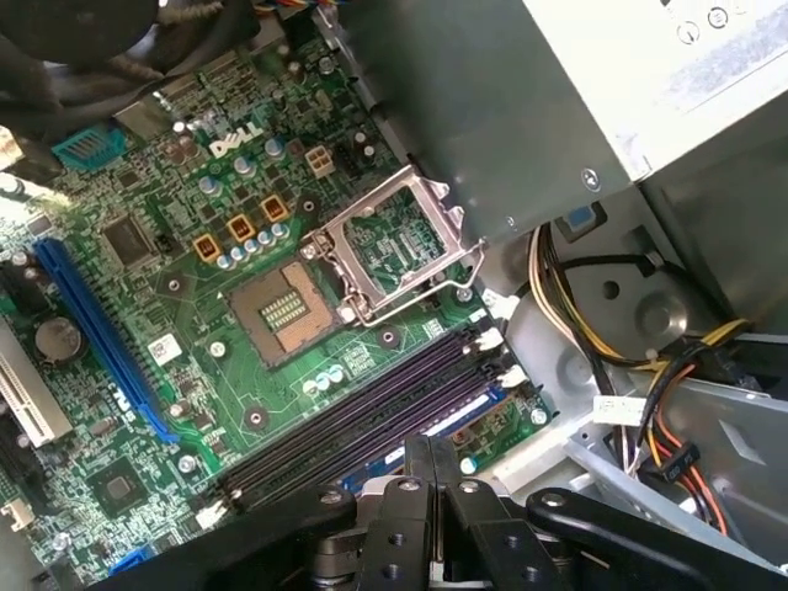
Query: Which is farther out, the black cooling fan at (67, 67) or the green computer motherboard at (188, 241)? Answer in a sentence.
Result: Between the black cooling fan at (67, 67) and the green computer motherboard at (188, 241), the greater distance from the camera belongs to the green computer motherboard.
